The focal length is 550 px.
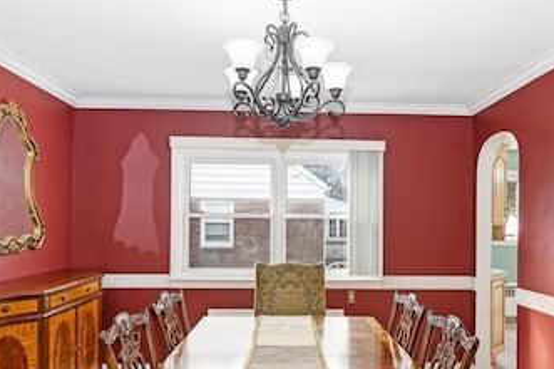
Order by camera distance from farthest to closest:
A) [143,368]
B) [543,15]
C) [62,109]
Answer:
[62,109]
[543,15]
[143,368]

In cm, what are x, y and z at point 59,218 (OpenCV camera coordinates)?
(-189, 32, 496)

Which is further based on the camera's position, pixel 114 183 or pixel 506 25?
pixel 114 183

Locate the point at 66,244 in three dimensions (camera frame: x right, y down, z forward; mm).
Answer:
(-1892, 551, 5085)

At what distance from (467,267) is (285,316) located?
2323 mm

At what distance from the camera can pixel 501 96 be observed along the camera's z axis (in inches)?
181

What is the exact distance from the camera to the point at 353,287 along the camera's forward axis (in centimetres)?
512

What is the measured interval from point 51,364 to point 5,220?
3.63 ft

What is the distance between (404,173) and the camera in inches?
206

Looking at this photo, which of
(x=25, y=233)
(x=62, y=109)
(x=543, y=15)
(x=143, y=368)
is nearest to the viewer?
(x=143, y=368)

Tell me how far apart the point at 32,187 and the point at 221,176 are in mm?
1647

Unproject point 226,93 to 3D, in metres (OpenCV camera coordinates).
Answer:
(-0.43, -0.79, 4.95)

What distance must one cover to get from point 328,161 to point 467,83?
1483 millimetres

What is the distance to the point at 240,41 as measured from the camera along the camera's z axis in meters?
2.59

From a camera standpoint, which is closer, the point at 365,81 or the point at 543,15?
the point at 543,15

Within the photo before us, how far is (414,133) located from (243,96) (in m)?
2.88

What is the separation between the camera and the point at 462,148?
525 cm

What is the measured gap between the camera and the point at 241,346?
2675mm

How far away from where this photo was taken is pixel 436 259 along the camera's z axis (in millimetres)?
5174

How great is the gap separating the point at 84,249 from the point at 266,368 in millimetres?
3419

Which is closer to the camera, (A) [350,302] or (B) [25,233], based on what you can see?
(B) [25,233]

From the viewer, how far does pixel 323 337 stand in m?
2.88

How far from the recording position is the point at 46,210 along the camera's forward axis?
4.70 metres
